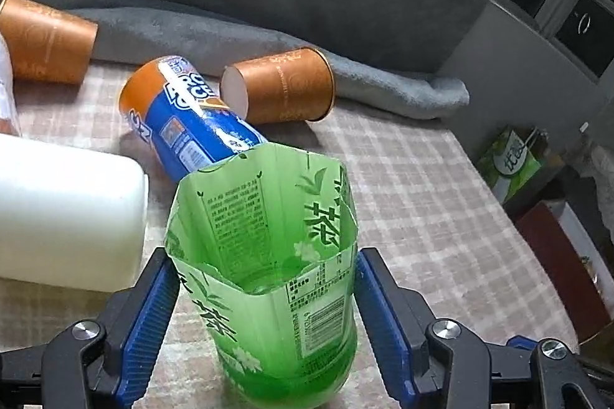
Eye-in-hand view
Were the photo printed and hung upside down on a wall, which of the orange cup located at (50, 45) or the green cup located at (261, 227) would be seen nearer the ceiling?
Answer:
The green cup
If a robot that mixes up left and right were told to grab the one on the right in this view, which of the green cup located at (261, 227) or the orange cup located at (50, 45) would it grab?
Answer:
The orange cup
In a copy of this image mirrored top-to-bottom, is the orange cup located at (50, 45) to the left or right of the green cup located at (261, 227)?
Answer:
Left
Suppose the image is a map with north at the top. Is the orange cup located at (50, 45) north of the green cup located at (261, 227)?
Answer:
Yes
